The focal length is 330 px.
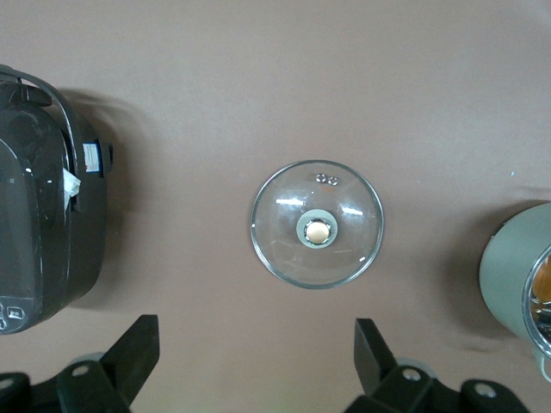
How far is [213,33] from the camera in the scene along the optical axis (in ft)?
1.875

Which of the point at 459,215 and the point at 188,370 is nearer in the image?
the point at 459,215

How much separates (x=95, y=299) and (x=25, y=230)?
27.0 cm

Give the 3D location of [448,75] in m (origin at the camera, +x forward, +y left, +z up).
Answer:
(0.561, -0.288, 0.229)

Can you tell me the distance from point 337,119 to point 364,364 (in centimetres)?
50.3

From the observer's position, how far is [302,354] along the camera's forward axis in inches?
25.81

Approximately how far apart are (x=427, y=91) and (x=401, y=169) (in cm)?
13.8

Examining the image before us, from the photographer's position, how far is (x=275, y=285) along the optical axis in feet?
2.089

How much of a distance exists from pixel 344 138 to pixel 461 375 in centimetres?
51.0

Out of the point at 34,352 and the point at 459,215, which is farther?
the point at 34,352

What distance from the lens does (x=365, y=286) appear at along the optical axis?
62.7cm

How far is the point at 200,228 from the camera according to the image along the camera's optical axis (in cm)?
62.8

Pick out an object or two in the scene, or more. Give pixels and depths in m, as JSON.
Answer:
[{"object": "lid", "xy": [284, 250], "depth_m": 0.623}]

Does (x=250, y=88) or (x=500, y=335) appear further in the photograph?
(x=500, y=335)

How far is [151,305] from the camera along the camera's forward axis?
2.160 feet

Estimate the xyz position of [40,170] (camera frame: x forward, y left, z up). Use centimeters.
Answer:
(44.6, 32.0, 5.3)

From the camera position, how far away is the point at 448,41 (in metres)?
0.553

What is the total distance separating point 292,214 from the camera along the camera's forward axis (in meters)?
0.610
